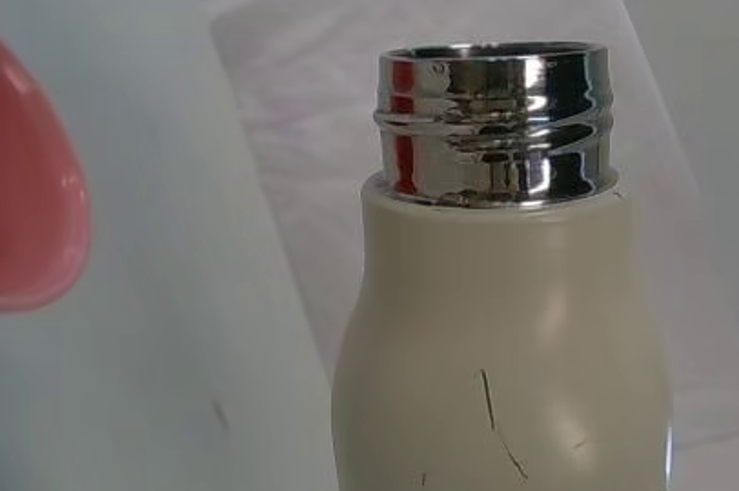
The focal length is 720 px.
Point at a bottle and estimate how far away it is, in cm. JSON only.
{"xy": [503, 400], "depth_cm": 12.1}
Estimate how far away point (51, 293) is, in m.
0.14
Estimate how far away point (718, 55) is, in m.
0.67
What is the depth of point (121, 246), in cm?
31.8
